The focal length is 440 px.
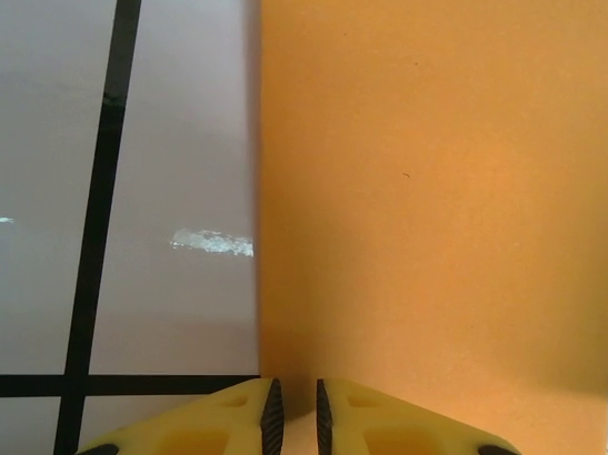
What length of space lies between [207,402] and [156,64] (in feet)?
0.199

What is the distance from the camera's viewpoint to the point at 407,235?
0.101 metres

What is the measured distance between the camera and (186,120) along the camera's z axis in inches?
3.19

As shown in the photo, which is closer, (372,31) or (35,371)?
(35,371)

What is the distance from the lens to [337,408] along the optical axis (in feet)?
0.244

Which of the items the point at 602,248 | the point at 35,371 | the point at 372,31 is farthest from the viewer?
the point at 602,248

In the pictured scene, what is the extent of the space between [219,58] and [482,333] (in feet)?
0.301

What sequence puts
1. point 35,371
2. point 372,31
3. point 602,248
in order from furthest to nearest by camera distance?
point 602,248 → point 372,31 → point 35,371

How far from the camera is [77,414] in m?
0.077

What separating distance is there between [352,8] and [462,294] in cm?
7.1

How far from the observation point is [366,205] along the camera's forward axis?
0.096 meters

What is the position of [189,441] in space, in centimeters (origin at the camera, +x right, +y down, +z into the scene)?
(-1.9, 3.5, 7.0)

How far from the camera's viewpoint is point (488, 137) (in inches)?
4.31

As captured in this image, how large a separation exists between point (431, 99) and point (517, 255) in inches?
1.91

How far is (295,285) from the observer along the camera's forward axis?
0.300ft

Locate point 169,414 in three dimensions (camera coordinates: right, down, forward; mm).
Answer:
(-23, 31, 72)

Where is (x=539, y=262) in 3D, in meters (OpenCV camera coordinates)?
(0.064, 0.010, 0.121)

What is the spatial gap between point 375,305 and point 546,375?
65 millimetres

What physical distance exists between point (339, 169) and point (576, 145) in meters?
0.076

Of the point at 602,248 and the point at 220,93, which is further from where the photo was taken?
the point at 602,248

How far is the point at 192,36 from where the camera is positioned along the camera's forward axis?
8.0 centimetres

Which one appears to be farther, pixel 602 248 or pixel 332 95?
pixel 602 248

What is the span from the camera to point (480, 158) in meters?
0.109
